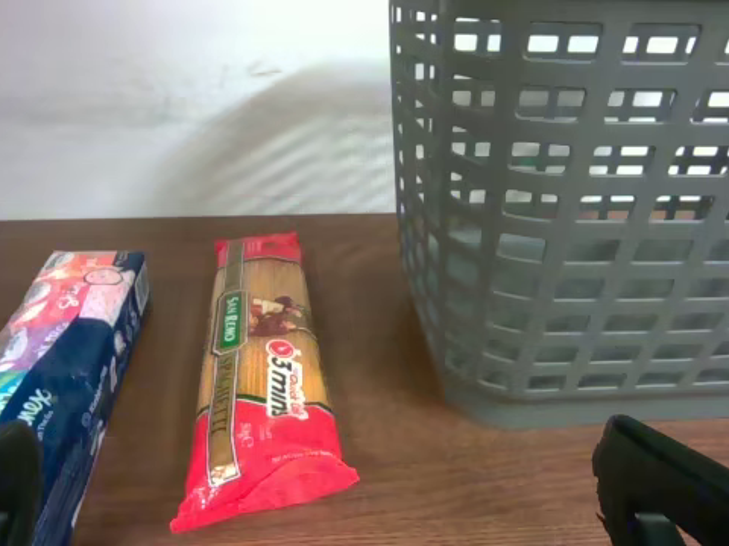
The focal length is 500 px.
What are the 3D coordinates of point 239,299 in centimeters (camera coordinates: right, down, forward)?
(-9.9, 2.1, 38.6)

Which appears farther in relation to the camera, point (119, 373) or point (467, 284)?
point (119, 373)

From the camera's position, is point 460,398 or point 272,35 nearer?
point 460,398

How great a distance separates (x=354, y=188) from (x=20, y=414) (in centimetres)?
44.2

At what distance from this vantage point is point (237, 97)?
547 mm

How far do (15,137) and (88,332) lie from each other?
1.198 ft

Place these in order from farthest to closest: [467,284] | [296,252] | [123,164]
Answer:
[123,164] > [296,252] > [467,284]

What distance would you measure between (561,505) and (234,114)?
489mm

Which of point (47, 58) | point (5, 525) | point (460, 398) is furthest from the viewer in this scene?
point (47, 58)

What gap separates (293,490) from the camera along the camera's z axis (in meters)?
0.263

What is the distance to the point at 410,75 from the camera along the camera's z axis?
29.1 cm

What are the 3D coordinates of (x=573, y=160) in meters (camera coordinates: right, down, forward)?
(0.086, -0.047, 0.207)

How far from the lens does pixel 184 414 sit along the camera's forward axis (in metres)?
0.327

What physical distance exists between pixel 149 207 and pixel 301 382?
387 mm

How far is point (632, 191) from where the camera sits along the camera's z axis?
8.50 inches

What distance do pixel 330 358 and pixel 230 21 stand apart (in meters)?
0.371

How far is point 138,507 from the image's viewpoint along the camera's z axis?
268 mm

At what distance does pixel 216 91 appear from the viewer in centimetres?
54.1

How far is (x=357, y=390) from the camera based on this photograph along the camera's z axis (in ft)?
1.164

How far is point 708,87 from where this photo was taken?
7.56 inches

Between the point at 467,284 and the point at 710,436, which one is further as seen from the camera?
the point at 710,436

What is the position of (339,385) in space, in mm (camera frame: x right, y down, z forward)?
(-18, 82, 357)

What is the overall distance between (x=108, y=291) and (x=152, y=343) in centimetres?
6.1
